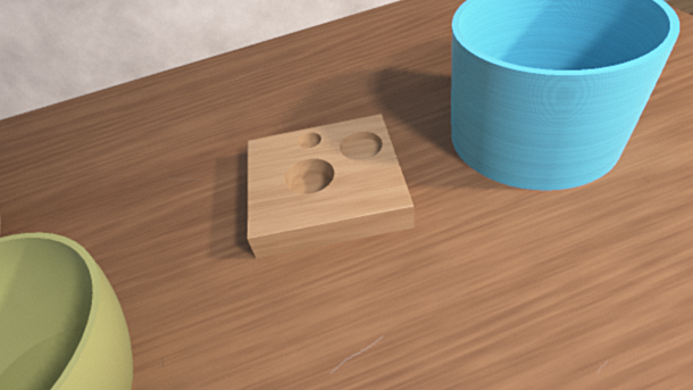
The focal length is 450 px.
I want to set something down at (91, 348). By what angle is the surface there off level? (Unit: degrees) 88°
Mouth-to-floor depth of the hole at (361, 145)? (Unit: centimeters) 0.8 centimeters
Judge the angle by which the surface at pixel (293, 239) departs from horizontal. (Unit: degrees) 90°
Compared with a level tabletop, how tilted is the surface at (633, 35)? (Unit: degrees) 88°
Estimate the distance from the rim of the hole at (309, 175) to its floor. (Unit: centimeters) 1.7 centimeters
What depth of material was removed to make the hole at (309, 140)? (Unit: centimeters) 0.7 centimeters
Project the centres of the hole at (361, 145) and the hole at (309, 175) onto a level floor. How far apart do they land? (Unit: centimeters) 4.9 centimeters
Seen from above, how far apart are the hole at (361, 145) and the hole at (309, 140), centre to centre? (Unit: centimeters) 4.4 centimeters
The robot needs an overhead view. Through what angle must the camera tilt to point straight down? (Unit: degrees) 44°
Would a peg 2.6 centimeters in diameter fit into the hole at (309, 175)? yep
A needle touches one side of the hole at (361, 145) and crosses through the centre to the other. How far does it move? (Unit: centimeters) 3.4 centimeters
